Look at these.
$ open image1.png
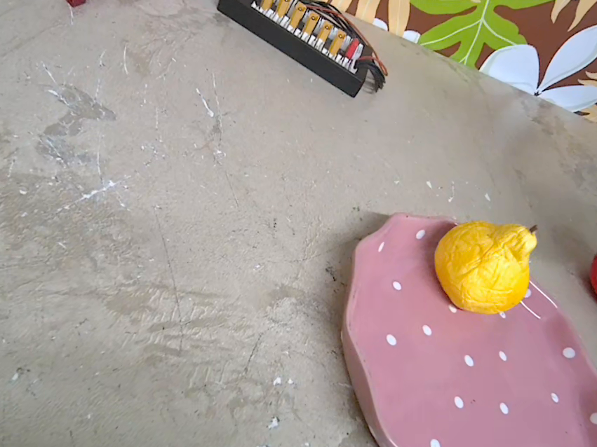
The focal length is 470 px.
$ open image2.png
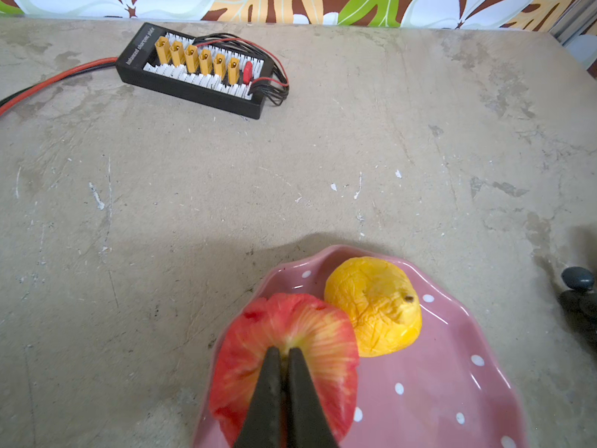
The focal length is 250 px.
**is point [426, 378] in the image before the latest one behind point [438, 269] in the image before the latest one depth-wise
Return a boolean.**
False

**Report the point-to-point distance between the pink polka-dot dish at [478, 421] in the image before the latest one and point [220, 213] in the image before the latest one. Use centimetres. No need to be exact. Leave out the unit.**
18

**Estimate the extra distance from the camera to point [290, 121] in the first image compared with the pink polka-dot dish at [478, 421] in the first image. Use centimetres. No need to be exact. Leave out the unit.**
10

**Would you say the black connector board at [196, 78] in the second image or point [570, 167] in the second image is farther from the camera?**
point [570, 167] in the second image

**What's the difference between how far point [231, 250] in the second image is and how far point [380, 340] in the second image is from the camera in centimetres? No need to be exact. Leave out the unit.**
5

